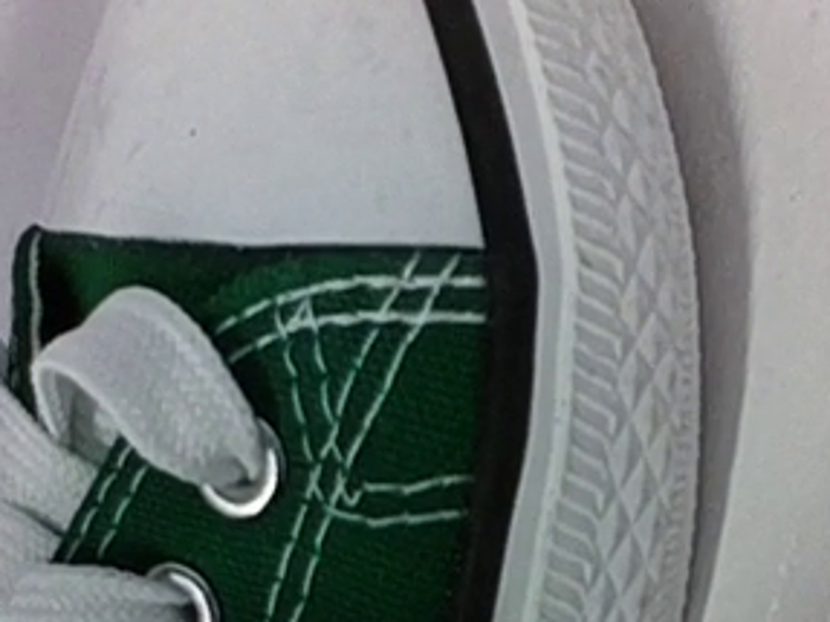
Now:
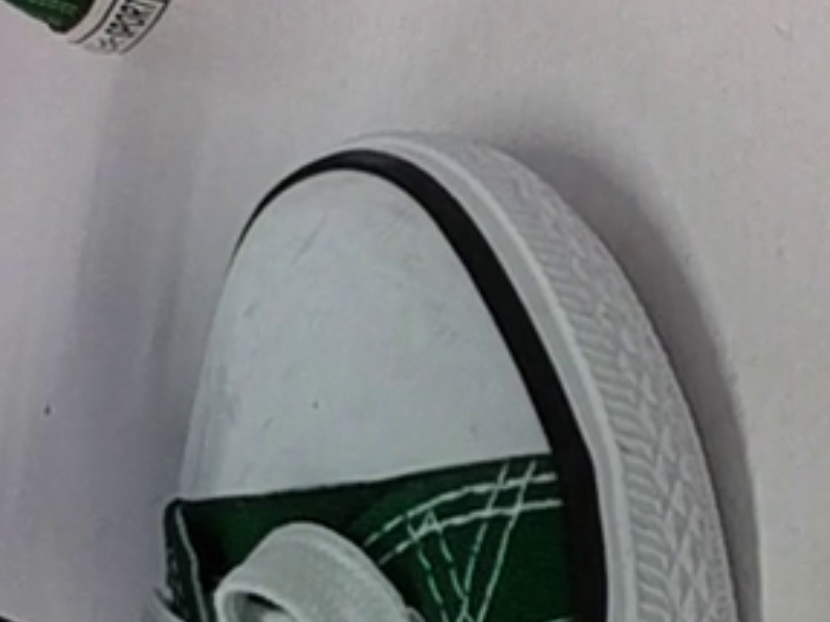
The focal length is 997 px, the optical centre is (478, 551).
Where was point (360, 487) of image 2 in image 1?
[229, 250]
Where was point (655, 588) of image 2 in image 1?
[590, 456]
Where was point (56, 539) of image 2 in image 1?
out of view
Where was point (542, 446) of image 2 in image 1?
[472, 238]
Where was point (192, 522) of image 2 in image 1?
[45, 257]
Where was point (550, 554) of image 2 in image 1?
[457, 386]
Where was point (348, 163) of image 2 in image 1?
out of view
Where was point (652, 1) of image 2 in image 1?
out of view
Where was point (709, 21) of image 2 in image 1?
out of view
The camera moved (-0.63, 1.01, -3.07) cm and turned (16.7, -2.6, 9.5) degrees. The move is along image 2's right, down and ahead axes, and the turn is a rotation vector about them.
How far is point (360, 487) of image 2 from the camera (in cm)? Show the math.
Same point in image 1: (229, 250)
Lens distortion: too large to triangulate
Depth by eye ≈ 12.1 cm
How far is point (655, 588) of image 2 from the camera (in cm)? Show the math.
Same point in image 1: (590, 456)
Lens distortion: small
Without the rotation = (590, 456) rotated by (-16.7, 2.6, -9.5) degrees = (645, 727)
Disparity in y = 727 − 588 = 139 px
Pixels from centre = 727 − 551 = 176 px
Depth = (focal length × move down − pixels from centre × move ahead) ÷ disparity = (997 × 1.01 − 176 × (-3.07)) ÷ 139 = (1006.97 − (-540.32)) ÷ 139 = 1547.29 ÷ 139 = 11.1 cm
